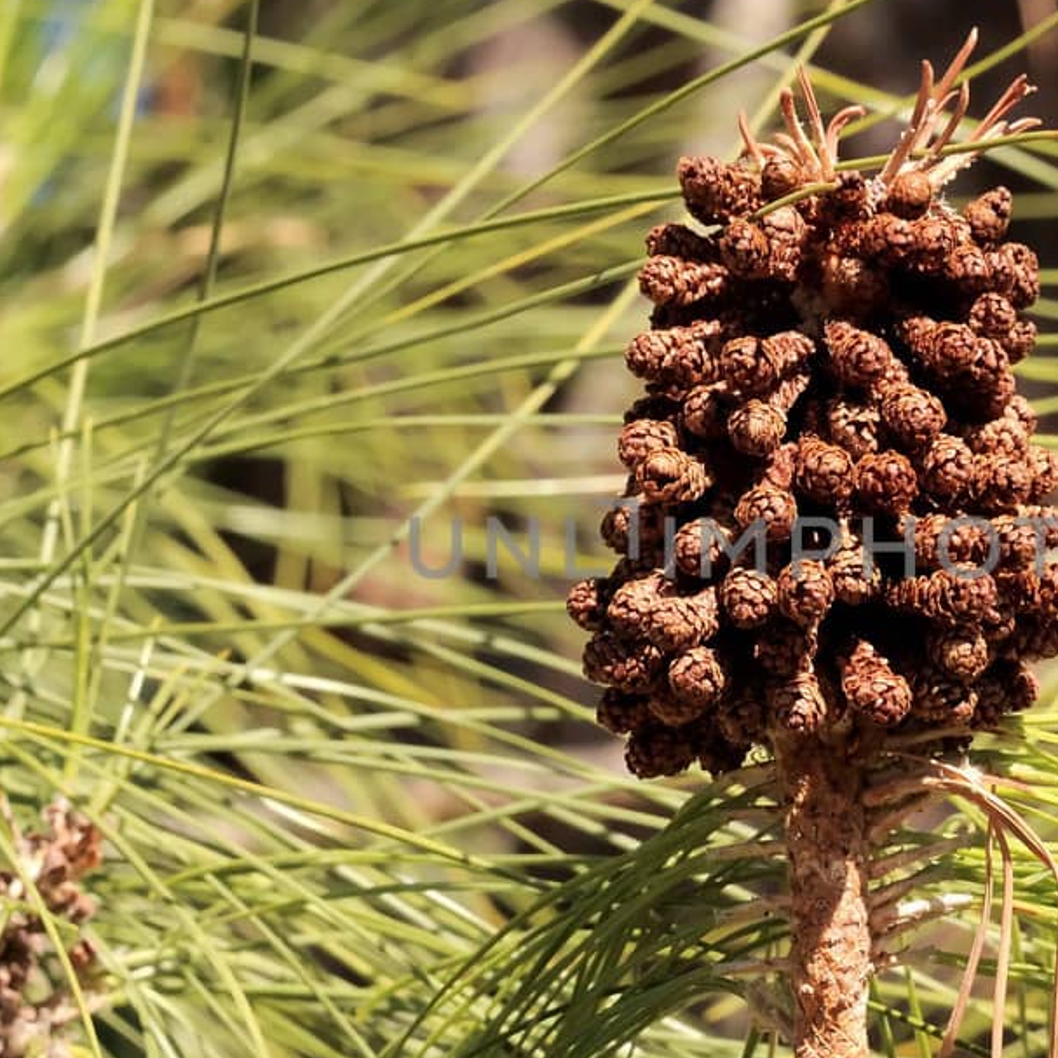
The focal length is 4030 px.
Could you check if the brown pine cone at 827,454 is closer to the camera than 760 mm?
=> yes
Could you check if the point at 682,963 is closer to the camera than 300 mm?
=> no
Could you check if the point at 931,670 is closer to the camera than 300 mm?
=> no
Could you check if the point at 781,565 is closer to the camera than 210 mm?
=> no
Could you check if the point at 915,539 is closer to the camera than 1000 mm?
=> yes
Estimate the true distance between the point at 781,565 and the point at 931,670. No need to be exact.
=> 2 cm
